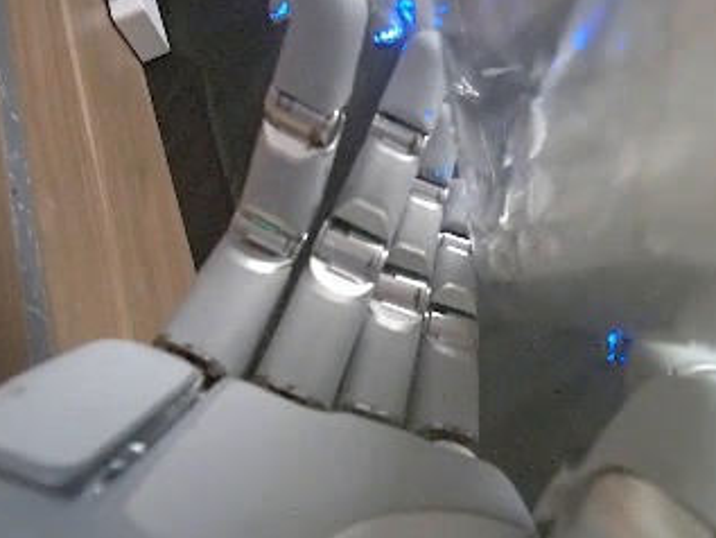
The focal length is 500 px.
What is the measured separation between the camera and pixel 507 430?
50.1 centimetres

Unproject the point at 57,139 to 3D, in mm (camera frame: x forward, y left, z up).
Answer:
(470, 254, 101)

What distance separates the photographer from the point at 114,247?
1.597 ft

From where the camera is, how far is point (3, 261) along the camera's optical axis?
1.109 feet

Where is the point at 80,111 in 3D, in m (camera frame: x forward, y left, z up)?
(0.534, 0.267, 0.140)

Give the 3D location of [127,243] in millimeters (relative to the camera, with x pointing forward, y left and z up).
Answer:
(516, 218, 22)

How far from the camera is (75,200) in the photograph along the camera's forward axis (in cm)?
45.8

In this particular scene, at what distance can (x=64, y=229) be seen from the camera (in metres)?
0.418

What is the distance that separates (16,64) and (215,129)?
25.3cm

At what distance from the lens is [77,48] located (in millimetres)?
598

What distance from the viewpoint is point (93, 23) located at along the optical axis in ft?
2.212

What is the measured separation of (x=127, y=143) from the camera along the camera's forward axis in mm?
623

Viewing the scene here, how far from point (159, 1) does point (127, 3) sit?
8.9 centimetres

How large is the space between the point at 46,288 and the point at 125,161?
0.872 feet

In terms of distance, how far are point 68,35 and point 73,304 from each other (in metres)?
0.333

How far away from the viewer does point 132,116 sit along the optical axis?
26.32 inches
